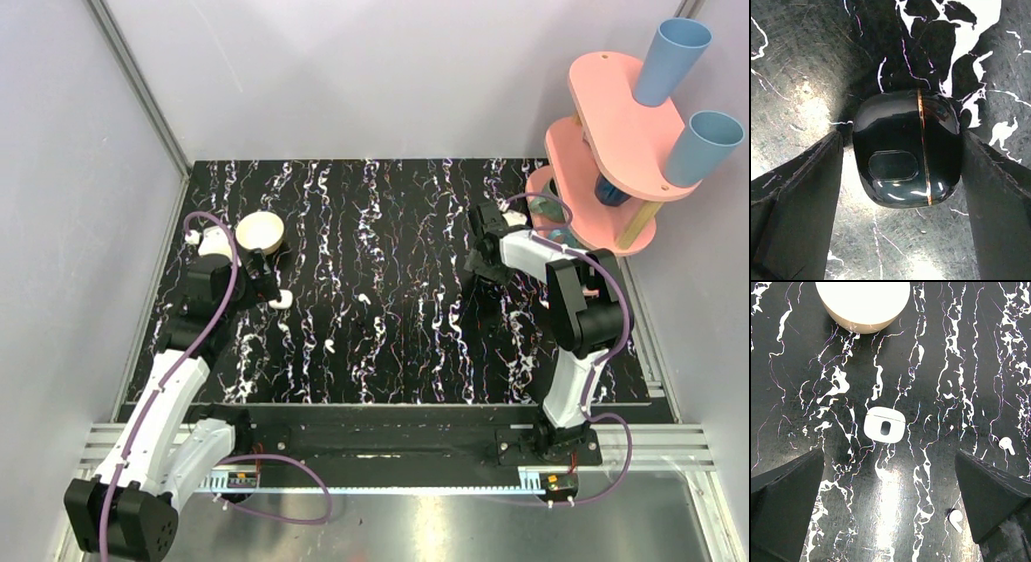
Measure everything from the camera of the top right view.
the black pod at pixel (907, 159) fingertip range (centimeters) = 2.2
